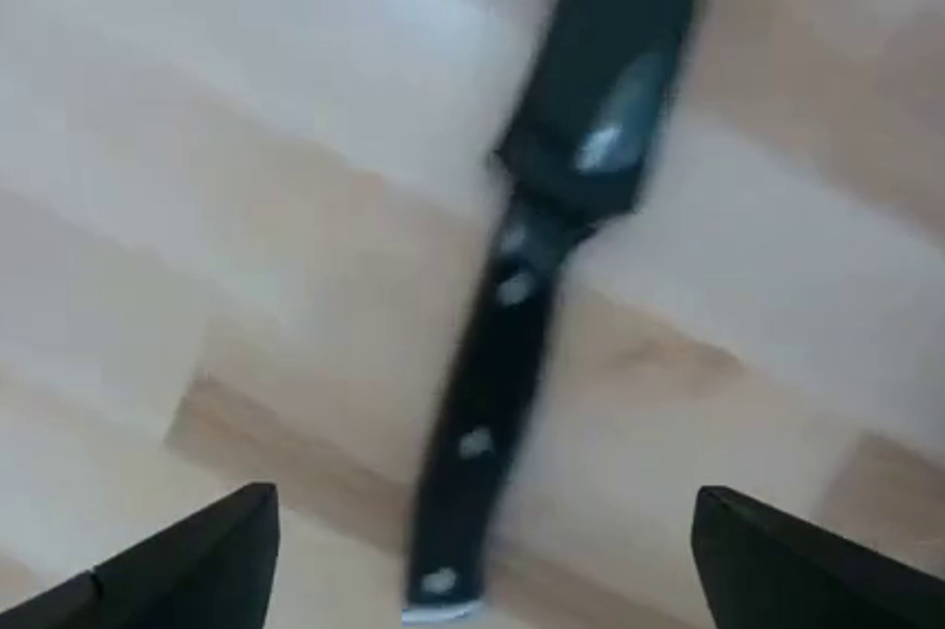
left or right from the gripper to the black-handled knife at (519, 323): right
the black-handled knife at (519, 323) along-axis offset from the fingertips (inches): 2.5
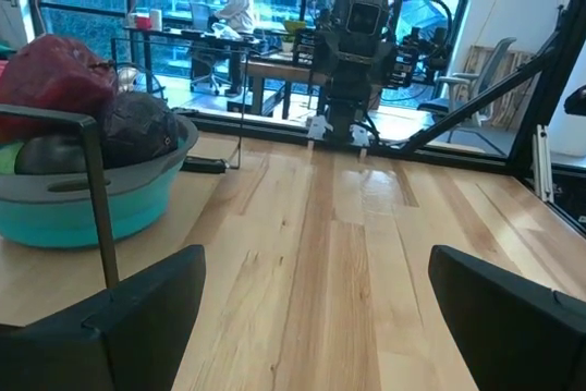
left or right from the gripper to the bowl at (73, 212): left
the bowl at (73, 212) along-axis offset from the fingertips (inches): 5.4
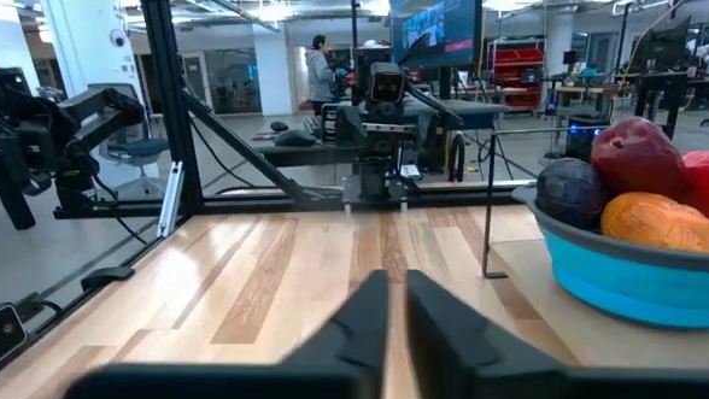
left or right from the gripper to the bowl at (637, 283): right
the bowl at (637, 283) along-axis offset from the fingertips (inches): 6.2
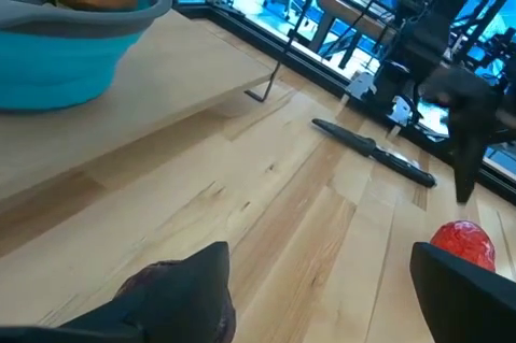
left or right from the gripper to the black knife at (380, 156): right
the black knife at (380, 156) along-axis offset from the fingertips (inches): 15.8
